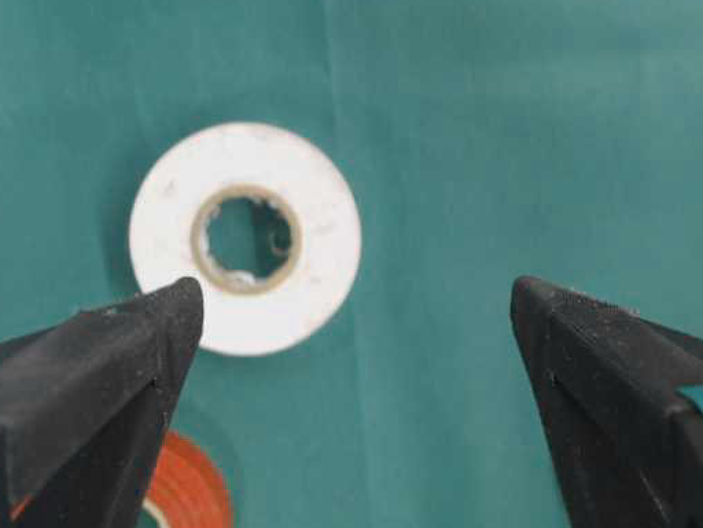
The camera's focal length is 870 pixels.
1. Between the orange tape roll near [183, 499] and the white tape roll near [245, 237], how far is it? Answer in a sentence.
The estimated distance from the orange tape roll near [183, 499] to the white tape roll near [245, 237] is 9 cm.
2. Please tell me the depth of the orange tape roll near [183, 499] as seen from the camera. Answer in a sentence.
The orange tape roll near [183, 499] is at a depth of 30 cm.
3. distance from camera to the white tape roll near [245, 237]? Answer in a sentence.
The white tape roll near [245, 237] sits 31 cm from the camera.
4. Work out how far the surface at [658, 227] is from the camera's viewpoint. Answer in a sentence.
Looking through the camera, the surface at [658, 227] is about 32 cm away.
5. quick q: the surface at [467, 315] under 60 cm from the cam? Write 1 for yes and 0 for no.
1
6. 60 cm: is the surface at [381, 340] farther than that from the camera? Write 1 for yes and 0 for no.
0
